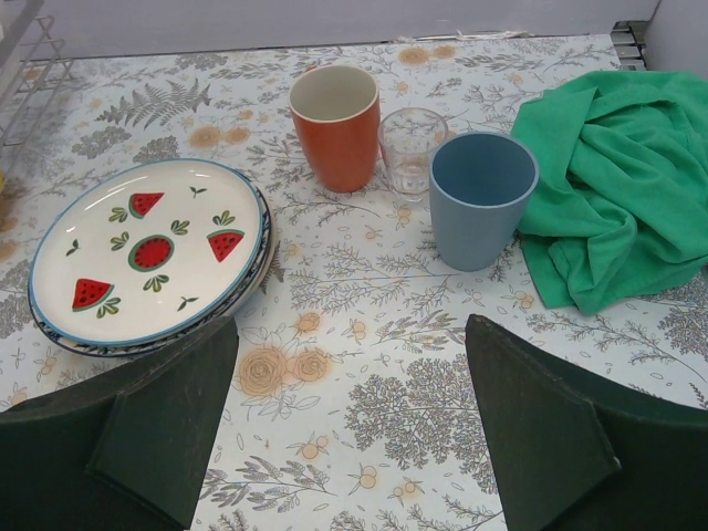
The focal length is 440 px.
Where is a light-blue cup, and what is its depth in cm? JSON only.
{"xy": [482, 172], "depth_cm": 35.6}
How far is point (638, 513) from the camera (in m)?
0.06
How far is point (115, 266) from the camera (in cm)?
38.5
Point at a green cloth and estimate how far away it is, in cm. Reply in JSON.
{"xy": [613, 226], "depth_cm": 31.9}
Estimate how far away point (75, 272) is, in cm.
38.2
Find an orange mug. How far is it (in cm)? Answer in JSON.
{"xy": [335, 110], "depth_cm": 42.7}
